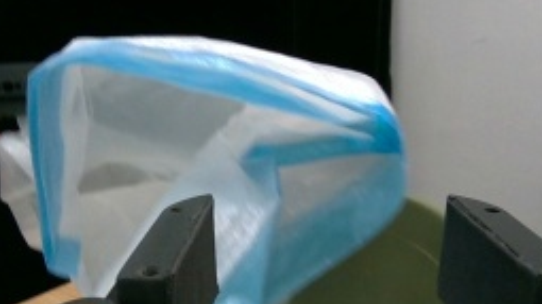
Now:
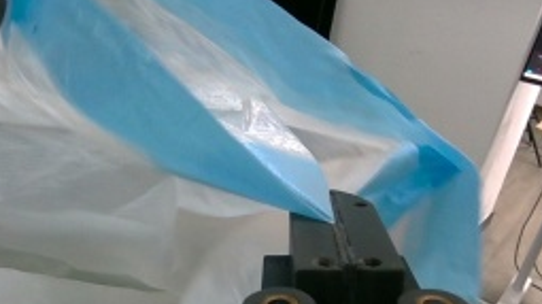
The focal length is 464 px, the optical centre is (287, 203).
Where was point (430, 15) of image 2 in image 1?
[488, 2]
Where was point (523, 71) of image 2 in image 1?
out of view
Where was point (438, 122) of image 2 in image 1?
[516, 104]
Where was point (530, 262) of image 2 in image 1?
out of view
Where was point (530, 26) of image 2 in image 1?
out of view
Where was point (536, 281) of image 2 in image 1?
out of view
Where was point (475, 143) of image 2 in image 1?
out of view
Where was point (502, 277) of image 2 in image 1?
out of view
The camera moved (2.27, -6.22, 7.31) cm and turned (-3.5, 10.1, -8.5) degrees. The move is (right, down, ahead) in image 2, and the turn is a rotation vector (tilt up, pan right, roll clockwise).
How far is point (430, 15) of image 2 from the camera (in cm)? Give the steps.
Match in image 1: (488, 2)
Lens distortion: small
Without the rotation = (488, 2) rotated by (3.5, -10.1, 8.5) degrees = (429, 7)
Parallax in y = 7 - 15 = -8 px, too small to triangulate
Estimated depth ≈ 164.7 cm
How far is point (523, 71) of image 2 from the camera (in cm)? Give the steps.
Match in image 1: out of view, so can't triangulate
Estimated depth ≈ 159.7 cm
